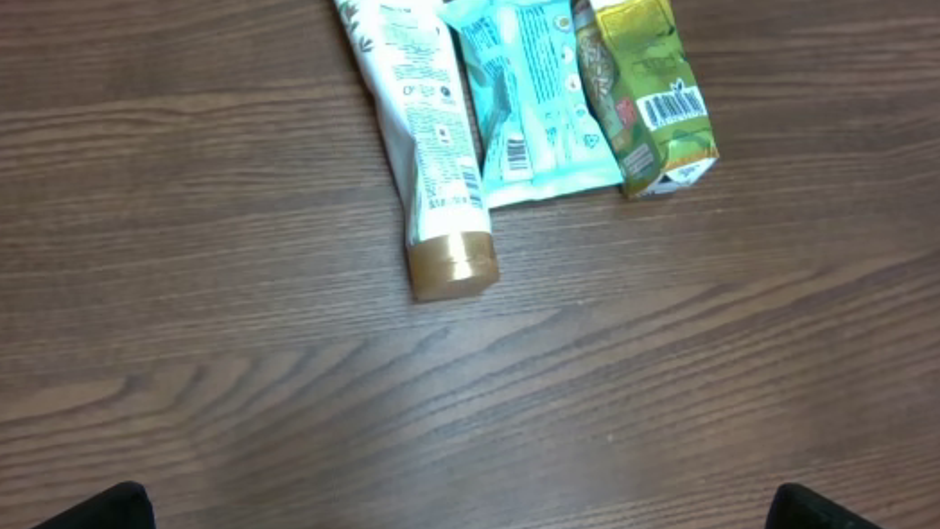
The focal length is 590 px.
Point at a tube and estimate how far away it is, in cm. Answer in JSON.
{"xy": [397, 31], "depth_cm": 32.9}
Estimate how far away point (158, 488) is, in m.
0.321
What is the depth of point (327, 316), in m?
0.341
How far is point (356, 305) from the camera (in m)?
0.343
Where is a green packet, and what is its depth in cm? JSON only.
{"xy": [644, 92], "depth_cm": 31.8}
